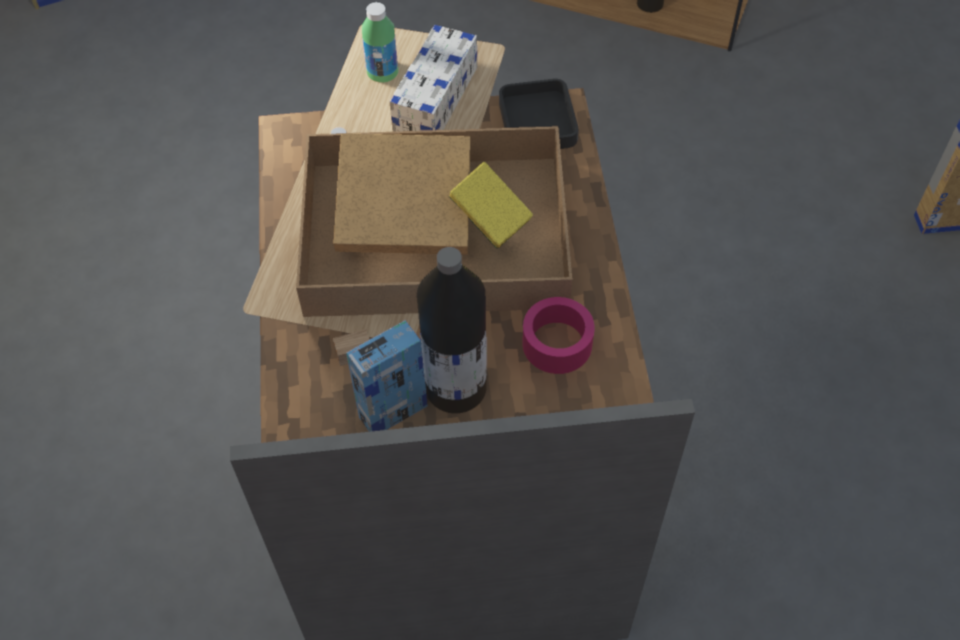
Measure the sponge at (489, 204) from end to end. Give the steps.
Actual span ~ 11.0 cm
Opposite edges: (465, 178), (515, 232)
Apparent span = sqrt((515 - 465)**2 + (232 - 178)**2) = 74 px
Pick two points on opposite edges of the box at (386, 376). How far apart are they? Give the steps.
Actual span ~ 10.0 cm
Opposite edges: (352, 383), (423, 369)
Apparent span = sqrt((423 - 352)**2 + (383 - 369)**2) = 72 px
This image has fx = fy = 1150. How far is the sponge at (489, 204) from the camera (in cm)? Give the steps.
Depth = focal length * actual span / apparent span = 1150 * 11.0 / 74 = 170.9 cm
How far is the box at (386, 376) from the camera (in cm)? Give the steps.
Depth = focal length * actual span / apparent span = 1150 * 10.0 / 72 = 159.7 cm
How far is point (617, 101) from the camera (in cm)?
293.0
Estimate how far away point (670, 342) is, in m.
2.525
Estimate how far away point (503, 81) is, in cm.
297.3
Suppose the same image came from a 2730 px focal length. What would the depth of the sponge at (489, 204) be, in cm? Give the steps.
Depth = focal length * actual span / apparent span = 2730 * 11.0 / 74 = 405.8 cm
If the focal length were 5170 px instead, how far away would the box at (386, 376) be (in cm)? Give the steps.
Depth = focal length * actual span / apparent span = 5170 * 10.0 / 72 = 718.1 cm
